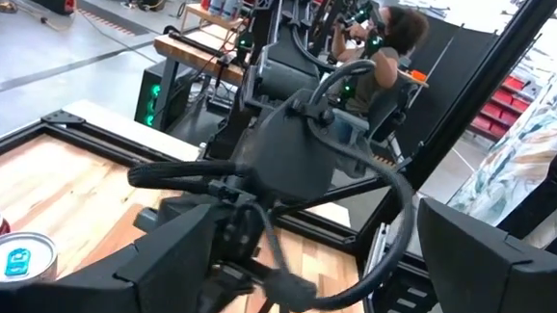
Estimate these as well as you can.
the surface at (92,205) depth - 544mm
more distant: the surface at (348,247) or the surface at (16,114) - The surface at (16,114)
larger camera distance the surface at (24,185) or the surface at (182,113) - The surface at (182,113)
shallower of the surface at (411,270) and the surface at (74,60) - The surface at (411,270)
